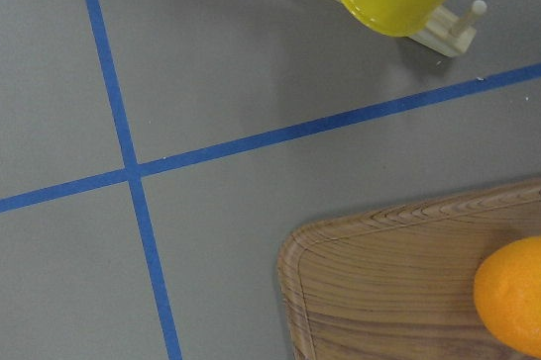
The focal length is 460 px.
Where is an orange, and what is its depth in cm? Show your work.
Position in the image: (519, 295)
Opposite edges: (513, 241), (513, 348)
Apparent span = 348 − 241 = 107 px
True span ≈ 6.6 cm
Distance = focal length × true span ÷ apparent span = 460 × 6.6 ÷ 107 = 28.4 cm
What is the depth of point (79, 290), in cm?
35.6
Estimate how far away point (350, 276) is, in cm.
32.6
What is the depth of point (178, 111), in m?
0.353
